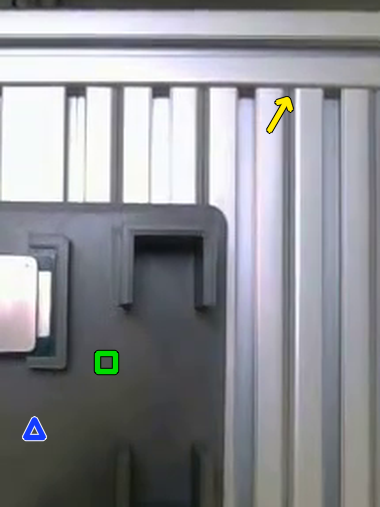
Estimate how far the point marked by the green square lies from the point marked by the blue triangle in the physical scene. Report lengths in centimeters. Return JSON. {"answer_cm": 4.3}
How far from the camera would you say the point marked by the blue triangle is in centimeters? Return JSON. {"answer_cm": 29.9}
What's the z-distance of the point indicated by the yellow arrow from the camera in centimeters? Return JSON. {"answer_cm": 33.2}
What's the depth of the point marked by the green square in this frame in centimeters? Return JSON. {"answer_cm": 30.4}
